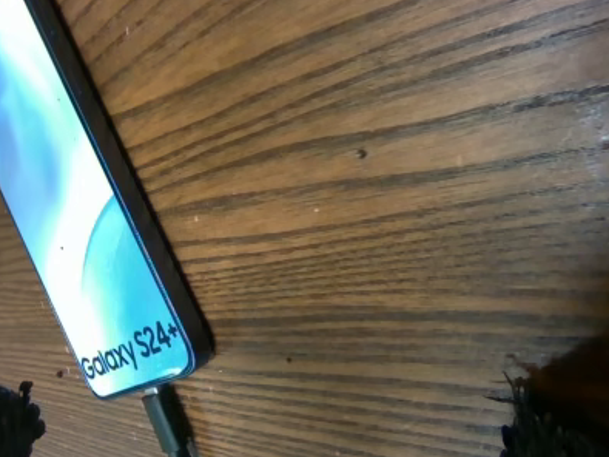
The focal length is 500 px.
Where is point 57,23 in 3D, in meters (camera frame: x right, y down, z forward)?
(-0.076, -0.063, 0.150)

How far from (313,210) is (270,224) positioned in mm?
14

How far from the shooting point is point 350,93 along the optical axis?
104mm

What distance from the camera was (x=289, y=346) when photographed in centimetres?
13.1

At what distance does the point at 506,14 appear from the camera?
0.08 meters

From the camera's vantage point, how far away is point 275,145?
0.12 meters

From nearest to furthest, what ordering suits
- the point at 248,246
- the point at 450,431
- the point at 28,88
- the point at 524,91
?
the point at 524,91 → the point at 450,431 → the point at 248,246 → the point at 28,88

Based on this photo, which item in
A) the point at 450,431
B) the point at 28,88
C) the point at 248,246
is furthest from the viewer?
the point at 28,88

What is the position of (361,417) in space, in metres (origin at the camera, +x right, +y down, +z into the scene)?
(0.014, 0.047, 0.124)

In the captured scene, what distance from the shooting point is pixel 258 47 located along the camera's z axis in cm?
11.4

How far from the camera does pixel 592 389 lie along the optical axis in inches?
3.59

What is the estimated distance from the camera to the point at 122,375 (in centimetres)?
17.0

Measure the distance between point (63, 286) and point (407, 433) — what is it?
130mm

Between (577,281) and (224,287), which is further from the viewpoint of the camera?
(224,287)

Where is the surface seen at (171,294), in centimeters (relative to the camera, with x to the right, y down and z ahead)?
(-3.9, 1.9, 14.3)

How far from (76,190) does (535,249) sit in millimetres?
132

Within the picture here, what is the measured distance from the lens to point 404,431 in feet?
0.38

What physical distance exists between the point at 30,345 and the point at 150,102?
15.6 cm

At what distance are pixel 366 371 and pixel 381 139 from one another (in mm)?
54

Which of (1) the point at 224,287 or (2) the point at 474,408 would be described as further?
(1) the point at 224,287

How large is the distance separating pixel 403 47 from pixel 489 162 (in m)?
0.03

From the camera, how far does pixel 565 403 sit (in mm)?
89
